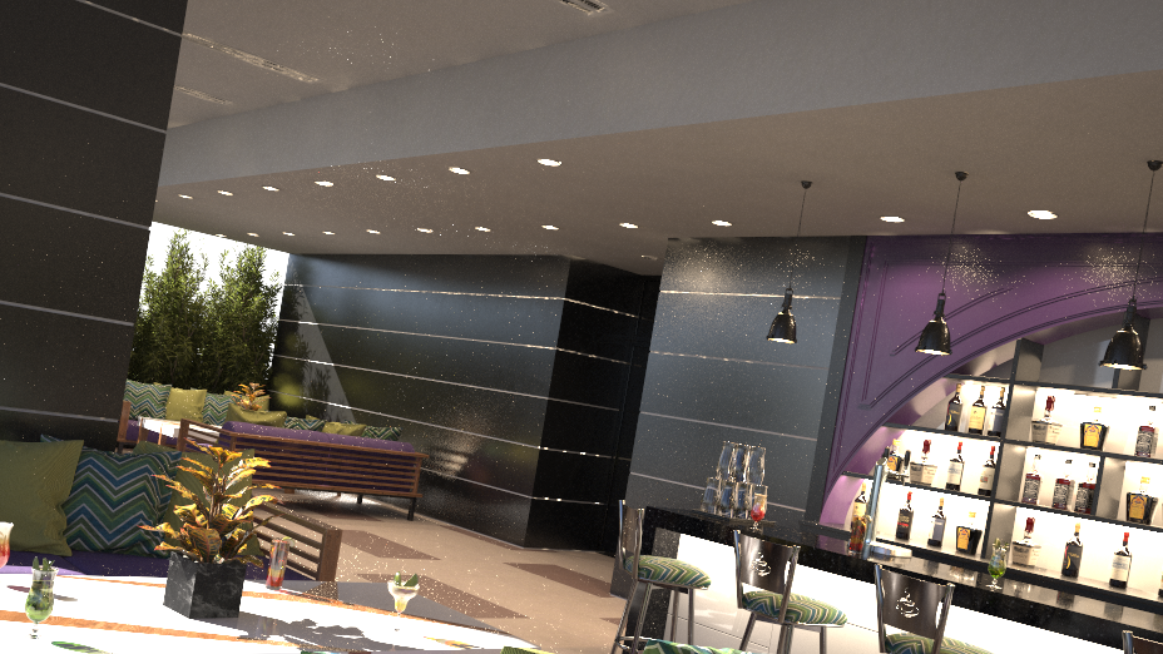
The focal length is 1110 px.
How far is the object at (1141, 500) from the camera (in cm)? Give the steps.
Edges: (1145, 476), (1145, 524)
True size ≈ 25.0 cm
Size in the image = 524 - 476 = 48 px
Distance from the camera = focal length · true size / size in the image = 1110 · 25.0 / 48 = 578.1 cm
